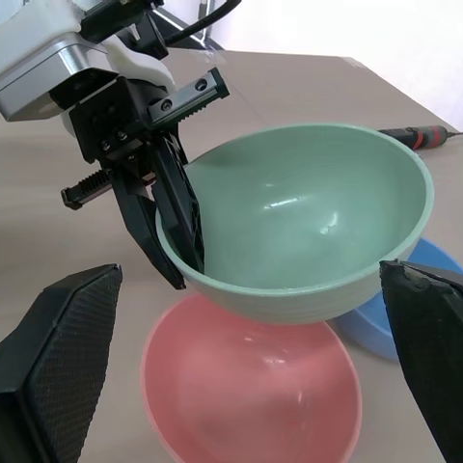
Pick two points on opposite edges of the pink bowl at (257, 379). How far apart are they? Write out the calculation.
Real span: about 13.4 cm
Opposite edges: (142, 379), (357, 379)
Span in the image = 357 - 142 = 215 px
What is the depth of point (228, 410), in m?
0.262
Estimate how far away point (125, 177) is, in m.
0.201
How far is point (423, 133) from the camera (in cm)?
59.5
